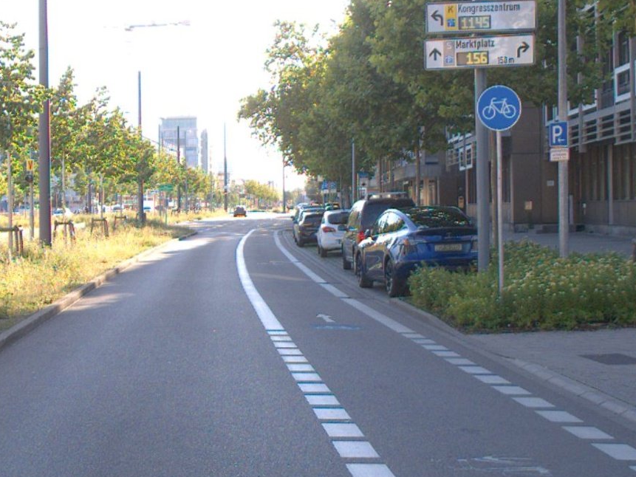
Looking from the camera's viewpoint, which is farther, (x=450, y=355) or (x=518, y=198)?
(x=518, y=198)

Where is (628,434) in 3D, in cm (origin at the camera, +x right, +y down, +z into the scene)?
(212, 128, 848)

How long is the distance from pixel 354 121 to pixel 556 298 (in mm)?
23560

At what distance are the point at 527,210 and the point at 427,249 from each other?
110ft

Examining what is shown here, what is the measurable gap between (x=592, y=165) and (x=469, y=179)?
1878cm

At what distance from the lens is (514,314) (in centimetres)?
1641

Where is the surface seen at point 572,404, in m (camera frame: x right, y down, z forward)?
(2.02, 1.26, 9.80)

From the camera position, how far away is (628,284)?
16.5m

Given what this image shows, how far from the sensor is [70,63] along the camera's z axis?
37546 mm

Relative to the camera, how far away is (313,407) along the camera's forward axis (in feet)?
30.0

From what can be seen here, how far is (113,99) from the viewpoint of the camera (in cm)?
4845

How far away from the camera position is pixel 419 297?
19.7 meters

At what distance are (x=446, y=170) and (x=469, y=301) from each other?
53.6 meters

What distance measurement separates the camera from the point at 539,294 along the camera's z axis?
1651 centimetres

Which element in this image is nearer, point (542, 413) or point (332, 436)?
point (332, 436)

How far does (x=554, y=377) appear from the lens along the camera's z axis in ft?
37.6

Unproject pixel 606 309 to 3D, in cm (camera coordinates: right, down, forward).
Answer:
(391, 91, 1675)

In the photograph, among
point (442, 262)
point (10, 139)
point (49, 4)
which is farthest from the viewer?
point (49, 4)

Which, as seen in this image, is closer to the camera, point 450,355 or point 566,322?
point 450,355

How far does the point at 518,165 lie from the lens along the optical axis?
54.8 m

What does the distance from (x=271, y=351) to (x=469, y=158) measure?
50.5 meters

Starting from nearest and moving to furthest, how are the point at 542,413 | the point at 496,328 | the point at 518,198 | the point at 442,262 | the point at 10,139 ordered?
the point at 542,413, the point at 496,328, the point at 442,262, the point at 10,139, the point at 518,198

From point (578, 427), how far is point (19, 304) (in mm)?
10372
